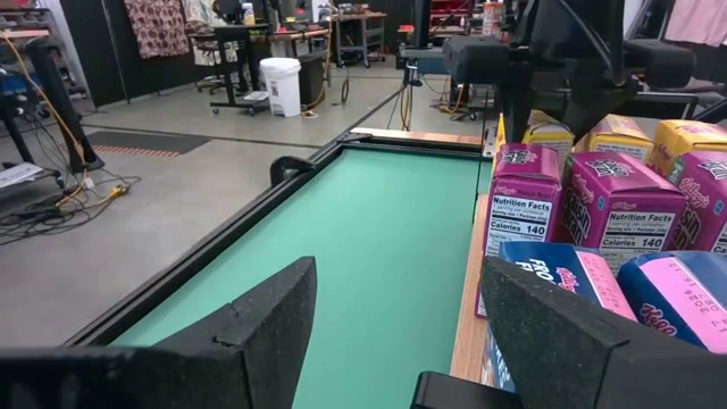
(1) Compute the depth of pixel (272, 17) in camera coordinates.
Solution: 3.321 m.
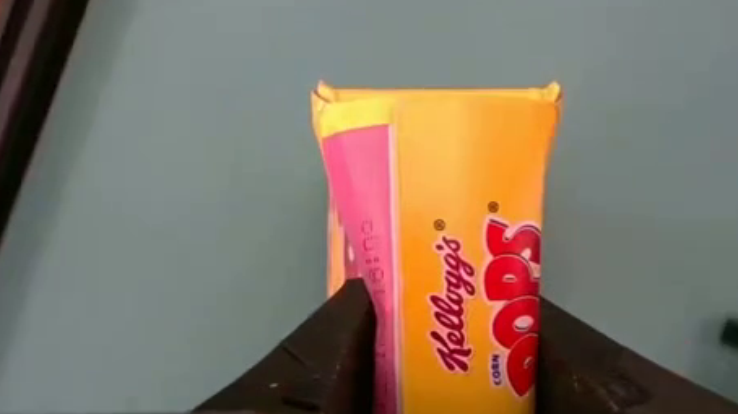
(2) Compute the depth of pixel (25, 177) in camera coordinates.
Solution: 0.218 m.
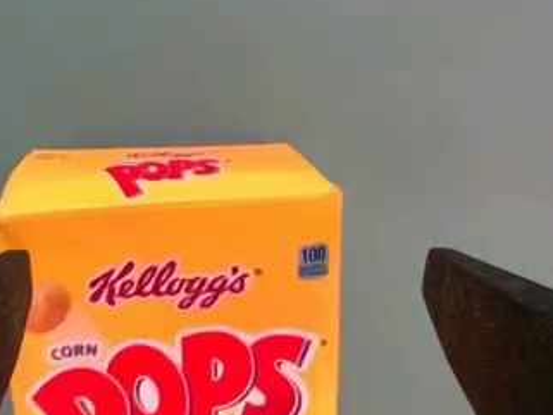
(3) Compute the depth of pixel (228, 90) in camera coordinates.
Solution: 0.136 m.
